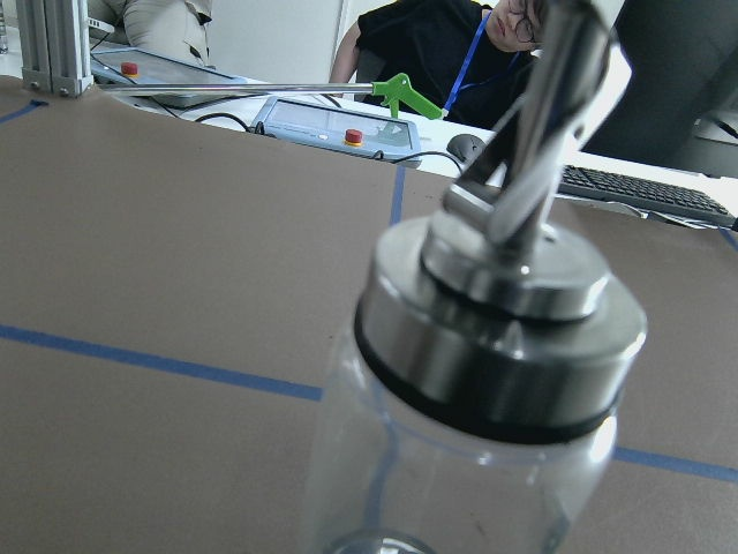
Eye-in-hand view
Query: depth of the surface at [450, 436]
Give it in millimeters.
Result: 89 mm.
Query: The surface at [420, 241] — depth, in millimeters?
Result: 101 mm.
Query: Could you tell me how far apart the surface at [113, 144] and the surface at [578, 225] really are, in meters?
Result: 0.493 m.
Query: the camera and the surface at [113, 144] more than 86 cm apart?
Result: No.
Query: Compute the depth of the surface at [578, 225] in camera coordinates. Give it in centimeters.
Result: 59.0 cm.
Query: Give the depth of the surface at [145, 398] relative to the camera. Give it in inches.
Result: 10.6 in.
